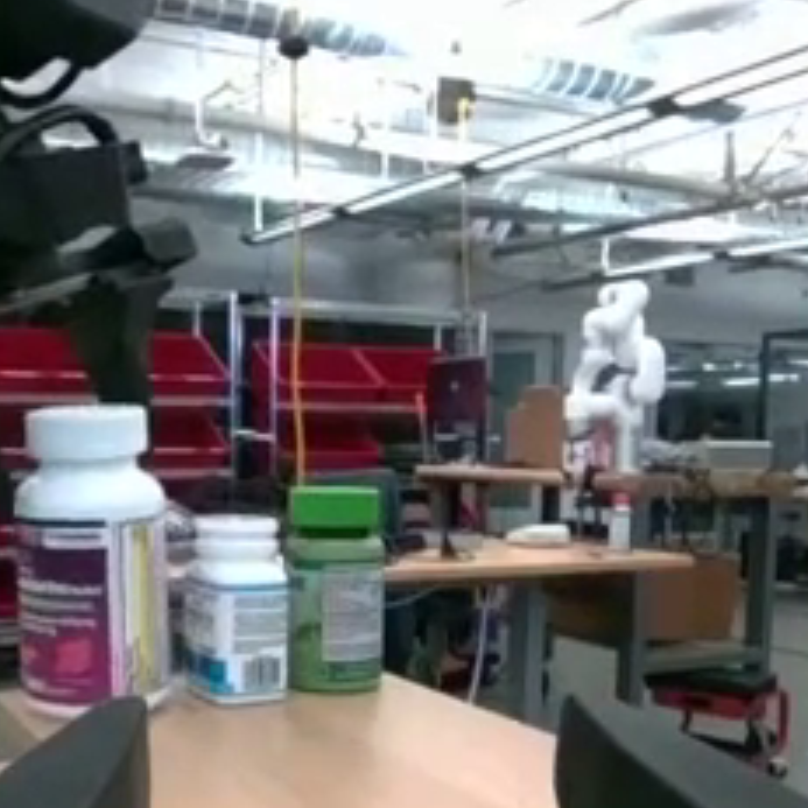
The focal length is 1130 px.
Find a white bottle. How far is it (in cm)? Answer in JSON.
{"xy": [243, 585], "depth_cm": 50.4}
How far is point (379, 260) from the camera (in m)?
5.295
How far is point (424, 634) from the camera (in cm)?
353.5
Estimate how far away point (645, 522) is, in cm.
345.1
